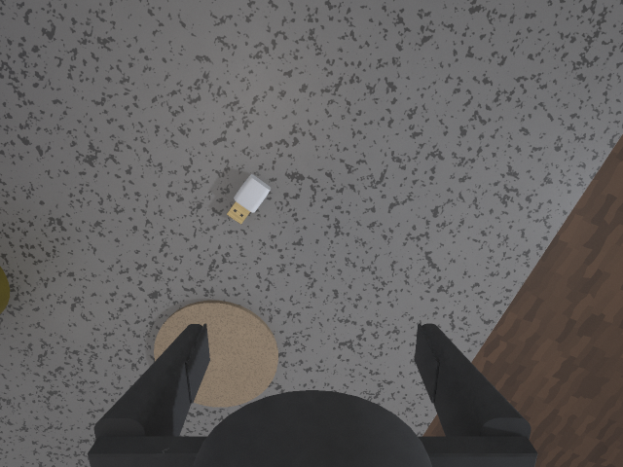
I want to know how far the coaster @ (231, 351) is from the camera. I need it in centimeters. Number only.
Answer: 29.5
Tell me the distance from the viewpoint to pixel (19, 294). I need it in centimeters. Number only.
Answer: 28.2
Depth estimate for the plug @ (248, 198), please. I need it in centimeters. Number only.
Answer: 25.0
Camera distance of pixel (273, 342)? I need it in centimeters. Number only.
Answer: 29.3
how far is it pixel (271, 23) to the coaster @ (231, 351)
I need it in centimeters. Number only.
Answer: 22.9
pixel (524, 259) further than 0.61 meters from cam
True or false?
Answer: False.
